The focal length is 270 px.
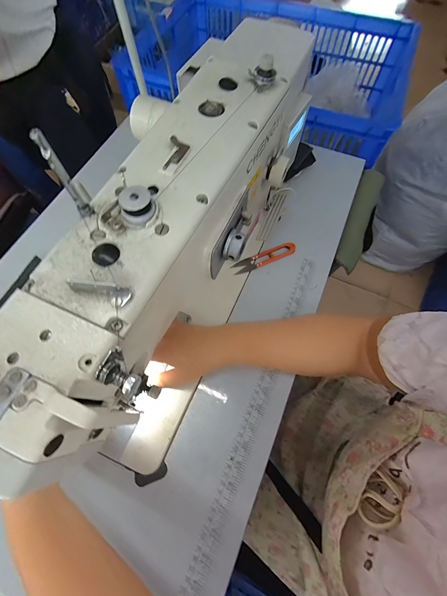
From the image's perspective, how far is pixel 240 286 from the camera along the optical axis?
17.90 inches

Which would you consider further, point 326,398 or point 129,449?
point 326,398

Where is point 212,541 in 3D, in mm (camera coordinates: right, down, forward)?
(-13, 290, 321)

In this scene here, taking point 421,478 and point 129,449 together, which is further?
point 129,449

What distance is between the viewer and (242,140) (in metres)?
0.270

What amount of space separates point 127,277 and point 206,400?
24.5 cm

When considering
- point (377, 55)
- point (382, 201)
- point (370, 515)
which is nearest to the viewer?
point (370, 515)

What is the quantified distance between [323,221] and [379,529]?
1.448 ft

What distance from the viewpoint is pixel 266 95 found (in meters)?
0.290

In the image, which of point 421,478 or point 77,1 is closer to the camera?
point 421,478

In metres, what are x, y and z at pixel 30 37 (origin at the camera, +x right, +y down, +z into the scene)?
(-0.366, -0.495, 0.510)

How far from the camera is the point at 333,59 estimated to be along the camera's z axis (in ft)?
2.584

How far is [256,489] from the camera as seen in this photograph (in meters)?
0.342

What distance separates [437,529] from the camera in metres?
0.194

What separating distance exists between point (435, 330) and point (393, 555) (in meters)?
0.204

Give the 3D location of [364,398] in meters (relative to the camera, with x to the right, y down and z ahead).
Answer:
(0.278, 0.198, 0.531)

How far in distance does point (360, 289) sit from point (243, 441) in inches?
44.59

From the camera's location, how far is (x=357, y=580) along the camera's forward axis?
0.760 ft

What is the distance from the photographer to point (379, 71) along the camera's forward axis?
0.773 meters

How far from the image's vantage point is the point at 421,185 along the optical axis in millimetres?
1005

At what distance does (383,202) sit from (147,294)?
1.219m

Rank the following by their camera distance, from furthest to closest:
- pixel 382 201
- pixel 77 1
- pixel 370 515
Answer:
pixel 77 1 > pixel 382 201 > pixel 370 515

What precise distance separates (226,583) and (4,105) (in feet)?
3.103
